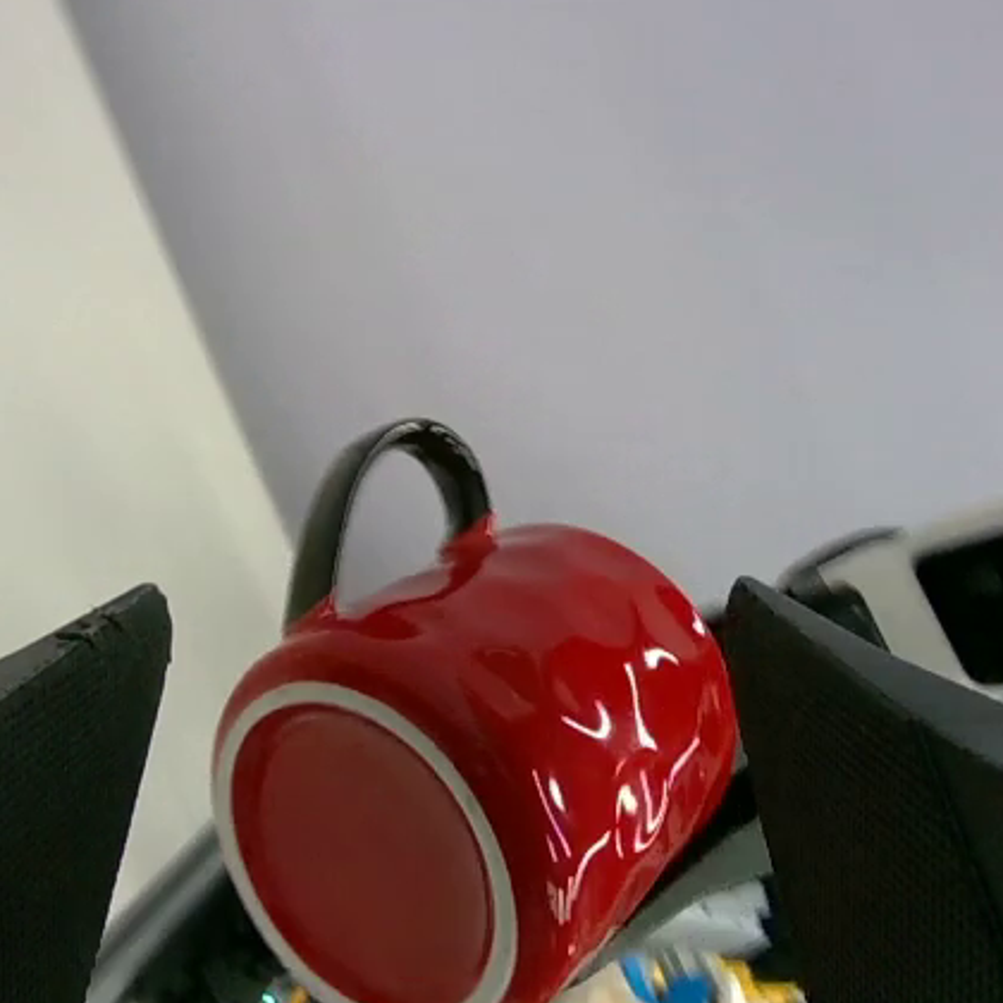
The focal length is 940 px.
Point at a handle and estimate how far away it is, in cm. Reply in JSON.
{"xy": [426, 442], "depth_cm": 22.4}
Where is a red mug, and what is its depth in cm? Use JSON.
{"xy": [469, 760], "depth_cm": 15.4}
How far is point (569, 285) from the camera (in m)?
0.743
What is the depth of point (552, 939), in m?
0.155
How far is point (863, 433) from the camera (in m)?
0.706
